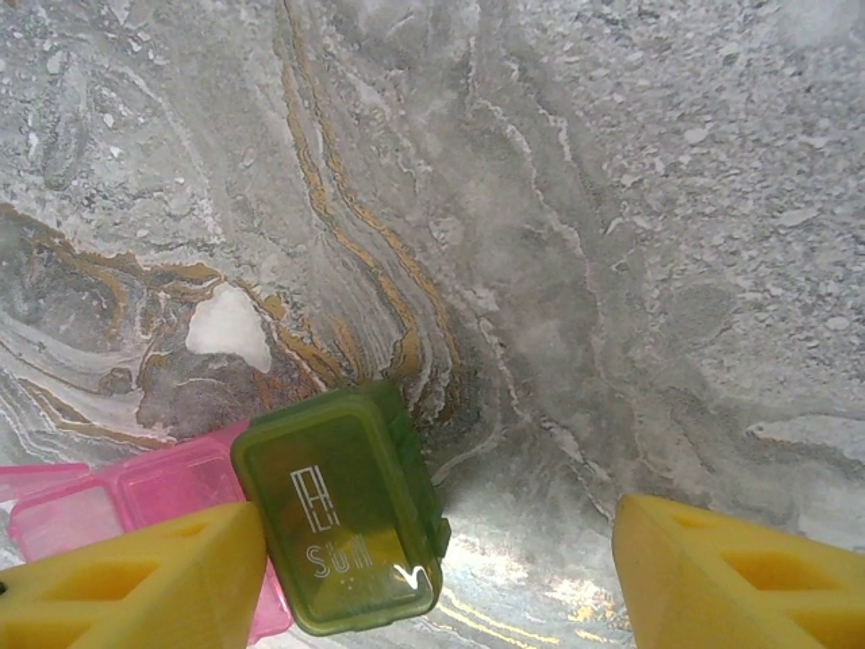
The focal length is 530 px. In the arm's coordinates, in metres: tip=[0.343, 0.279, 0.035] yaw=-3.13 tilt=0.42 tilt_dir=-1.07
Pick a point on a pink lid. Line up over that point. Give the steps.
Pink lid: pixel (160, 486)
Where the gripper would land: (444, 516)
Error right in the picture ≈ -0.057 m
Error up in the picture ≈ 0.004 m
Picture right, in the arm's axes = (cos(yaw), sin(yaw)) = (cos(-3.13), sin(-3.13)) = (-1.000, -0.012)
Picture up, in the arm's axes = (-sin(yaw), cos(yaw)) = (0.012, -1.000)
Move = error right * picture right + error up * picture up = -0.057 * (-1.000, -0.012) + 0.004 * (0.012, -1.000) = (0.057, -0.003) m
Target = tip + move = (0.343, 0.279) + (0.057, -0.003) = (0.400, 0.276) m
Distance to move = sqrt(0.057^2 + (-0.003)^2) = 0.057 m
Lined up already (within 0.02 m)? 0.057 >= 0.02, so no
